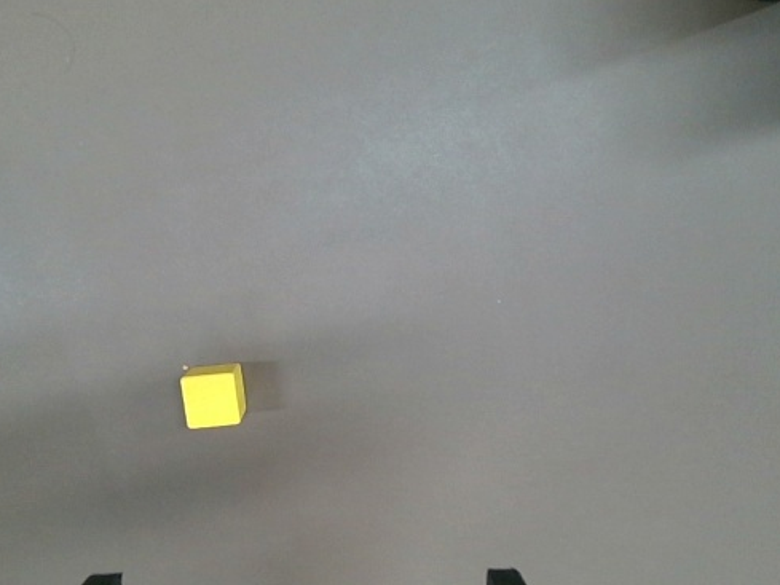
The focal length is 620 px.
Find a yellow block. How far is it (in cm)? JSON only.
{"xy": [212, 388], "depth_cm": 55.1}
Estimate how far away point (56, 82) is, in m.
0.56
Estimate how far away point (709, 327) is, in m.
0.59
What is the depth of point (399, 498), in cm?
63.0
